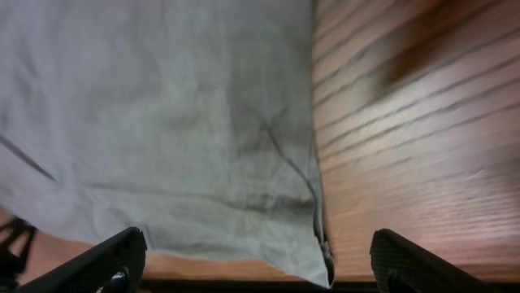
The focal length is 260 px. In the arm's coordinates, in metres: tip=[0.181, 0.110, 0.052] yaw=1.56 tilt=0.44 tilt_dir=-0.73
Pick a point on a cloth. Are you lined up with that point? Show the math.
Cloth: pixel (156, 123)
Going straight down, the gripper lands at: (293, 134)
Offset right in the picture ≈ -0.088 m
Offset up in the picture ≈ -0.015 m, ignoring height (the point only appears above the landing spot because of the viewpoint)
Picture right, in the arm's axes = (cos(yaw), sin(yaw)) = (cos(1.56), sin(1.56)) = (0.011, 1.000)
Picture up, in the arm's axes = (-sin(yaw), cos(yaw)) = (-1.000, 0.011)
Move = offset right × picture right + offset up × picture up = -0.088 × (0.011, 1.000) + (-0.015) × (-1.000, 0.011) = (0.014, -0.088) m
New position = tip + move = (0.181, 0.110) + (0.014, -0.088) = (0.195, 0.022) m
Distance to move = √(0.014² + (-0.088)²) = 0.089 m
Lined up (within 0.02 m)? 0.089 ≥ 0.02, so no
